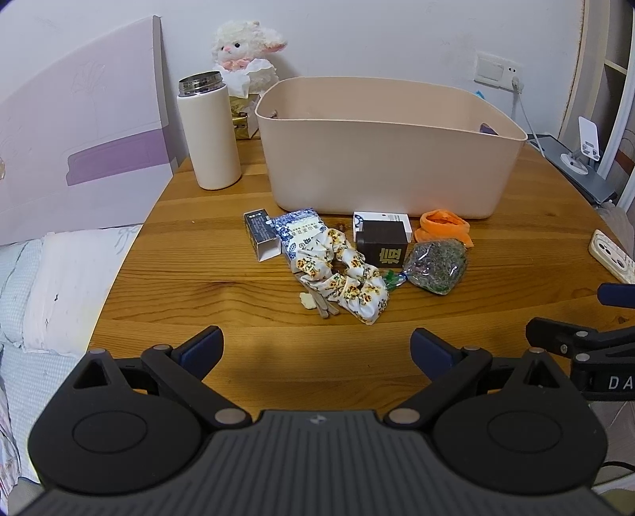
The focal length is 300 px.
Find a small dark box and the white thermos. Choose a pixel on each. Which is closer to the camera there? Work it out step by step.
Small dark box: pixel (260, 234), depth ≈ 27.5 cm
White thermos: pixel (208, 135), depth ≈ 31.9 cm
Compare the depths: 27.5 < 31.9
Closer to the camera: small dark box
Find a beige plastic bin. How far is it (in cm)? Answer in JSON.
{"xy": [389, 167], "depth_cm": 26.5}
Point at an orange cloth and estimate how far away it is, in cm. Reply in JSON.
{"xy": [445, 226], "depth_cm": 27.5}
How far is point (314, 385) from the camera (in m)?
0.199
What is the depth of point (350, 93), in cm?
38.6
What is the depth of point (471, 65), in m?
0.573
